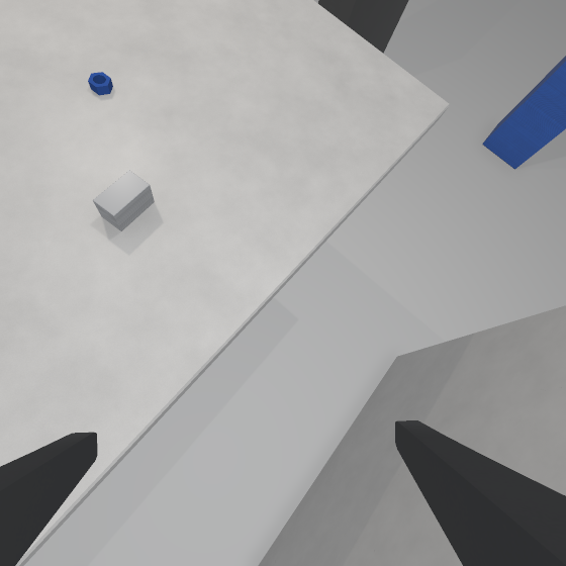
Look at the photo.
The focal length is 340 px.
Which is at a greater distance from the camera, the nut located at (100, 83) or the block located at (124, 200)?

the nut

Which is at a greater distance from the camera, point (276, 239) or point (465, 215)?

point (465, 215)

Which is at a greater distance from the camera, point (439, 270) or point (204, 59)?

point (439, 270)

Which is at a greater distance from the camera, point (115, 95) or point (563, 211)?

point (563, 211)

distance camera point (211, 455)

roughly 0.895 m

